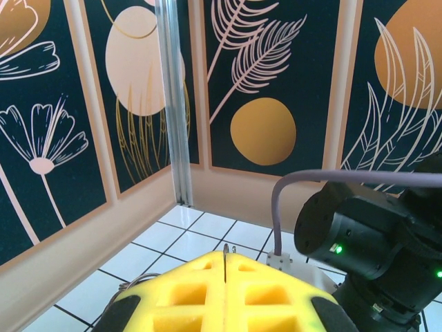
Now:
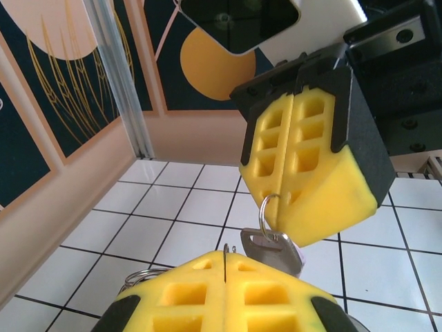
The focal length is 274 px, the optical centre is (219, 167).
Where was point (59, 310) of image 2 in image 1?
[87, 326]
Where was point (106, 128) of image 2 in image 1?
[157, 173]
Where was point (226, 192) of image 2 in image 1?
[252, 250]
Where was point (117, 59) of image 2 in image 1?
[178, 118]
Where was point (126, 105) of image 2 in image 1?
[177, 156]
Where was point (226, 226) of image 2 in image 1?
hidden
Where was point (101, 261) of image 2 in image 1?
hidden
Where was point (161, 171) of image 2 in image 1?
[197, 220]
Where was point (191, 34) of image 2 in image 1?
[243, 107]
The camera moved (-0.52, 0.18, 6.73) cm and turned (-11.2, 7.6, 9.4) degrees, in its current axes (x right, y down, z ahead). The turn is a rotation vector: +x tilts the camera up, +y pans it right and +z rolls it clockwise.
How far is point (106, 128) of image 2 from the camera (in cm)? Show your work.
In image 1: (157, 173)
Lens distortion: small
Corrected for the turn = (157, 173) rotated by (11.2, -7.6, -9.4) degrees = (114, 132)
Parallax in x = 114 − 106 = 8 px, too small to triangulate
Estimated depth ≈ 67.7 cm
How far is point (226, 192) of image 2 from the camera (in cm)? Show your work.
In image 1: (252, 250)
Lens distortion: small
Corrected for the turn = (252, 250) rotated by (11.2, -7.6, -9.4) degrees = (223, 191)
Parallax in x = 223 − 226 = -3 px, too small to triangulate
Estimated depth ≈ 58.9 cm
